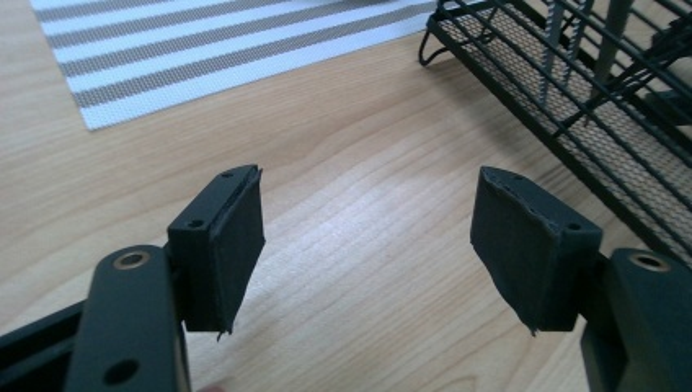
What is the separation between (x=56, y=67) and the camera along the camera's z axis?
6.95 inches

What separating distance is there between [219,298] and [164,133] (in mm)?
122

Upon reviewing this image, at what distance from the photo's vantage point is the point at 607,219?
0.193 m

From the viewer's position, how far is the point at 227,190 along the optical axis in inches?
3.44

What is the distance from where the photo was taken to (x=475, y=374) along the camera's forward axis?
13.9 centimetres

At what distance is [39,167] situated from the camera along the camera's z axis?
149 millimetres

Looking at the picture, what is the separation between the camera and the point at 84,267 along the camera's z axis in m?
0.133

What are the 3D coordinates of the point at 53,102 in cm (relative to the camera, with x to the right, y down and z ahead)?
(-13.9, -4.5, 16.6)

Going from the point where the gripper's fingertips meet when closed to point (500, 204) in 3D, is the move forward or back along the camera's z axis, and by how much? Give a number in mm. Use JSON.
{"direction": "back", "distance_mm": 17}

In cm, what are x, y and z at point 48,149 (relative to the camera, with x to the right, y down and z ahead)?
(-13.1, -2.1, 15.4)

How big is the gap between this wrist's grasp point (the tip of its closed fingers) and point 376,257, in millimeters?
59

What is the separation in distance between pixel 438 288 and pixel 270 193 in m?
0.086

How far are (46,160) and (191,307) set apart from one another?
0.128 metres

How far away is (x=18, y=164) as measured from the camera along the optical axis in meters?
0.149

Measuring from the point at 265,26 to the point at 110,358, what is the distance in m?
0.214

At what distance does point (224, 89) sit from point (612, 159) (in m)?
0.232

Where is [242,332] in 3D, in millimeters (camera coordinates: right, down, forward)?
(-39, 51, 132)

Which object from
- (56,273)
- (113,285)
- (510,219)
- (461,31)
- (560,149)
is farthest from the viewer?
(461,31)

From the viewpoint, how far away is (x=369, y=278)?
151 millimetres

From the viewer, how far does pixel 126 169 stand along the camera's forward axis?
0.512ft

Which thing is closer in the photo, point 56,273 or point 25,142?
point 56,273

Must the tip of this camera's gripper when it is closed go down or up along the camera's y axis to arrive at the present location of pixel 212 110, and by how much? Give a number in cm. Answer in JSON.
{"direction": "up", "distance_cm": 3.9}

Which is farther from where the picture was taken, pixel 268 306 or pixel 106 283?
pixel 268 306

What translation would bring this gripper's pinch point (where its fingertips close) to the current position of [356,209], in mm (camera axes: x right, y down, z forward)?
(0, 11, 59)

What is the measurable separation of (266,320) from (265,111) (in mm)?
106

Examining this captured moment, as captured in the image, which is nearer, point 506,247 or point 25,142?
point 506,247

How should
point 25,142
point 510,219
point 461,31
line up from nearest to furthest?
point 510,219 → point 25,142 → point 461,31
